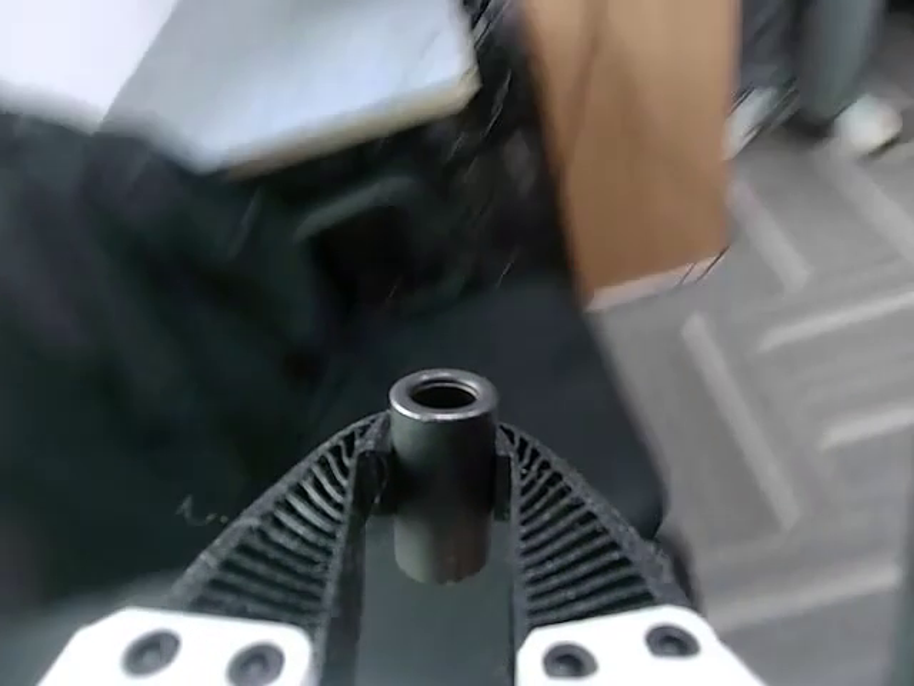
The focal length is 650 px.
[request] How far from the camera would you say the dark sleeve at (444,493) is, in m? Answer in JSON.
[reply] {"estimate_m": 0.123}
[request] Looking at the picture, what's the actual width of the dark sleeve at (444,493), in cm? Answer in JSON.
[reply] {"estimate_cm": 1.8}
